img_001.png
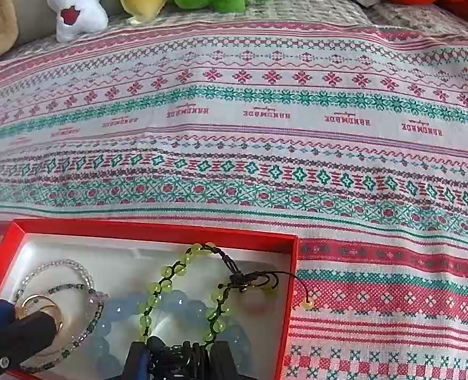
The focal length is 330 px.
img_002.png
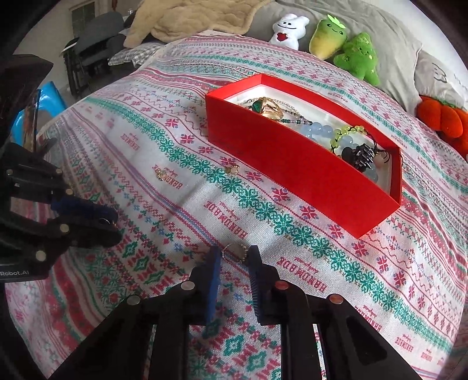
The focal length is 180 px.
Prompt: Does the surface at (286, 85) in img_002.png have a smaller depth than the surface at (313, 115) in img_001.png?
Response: yes

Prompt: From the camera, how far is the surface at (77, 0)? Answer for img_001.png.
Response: about 484 mm

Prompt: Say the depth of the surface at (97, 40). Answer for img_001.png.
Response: about 402 mm

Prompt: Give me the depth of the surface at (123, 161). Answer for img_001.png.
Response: about 255 mm

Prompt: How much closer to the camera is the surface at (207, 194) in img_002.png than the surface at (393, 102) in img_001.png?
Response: 132 mm

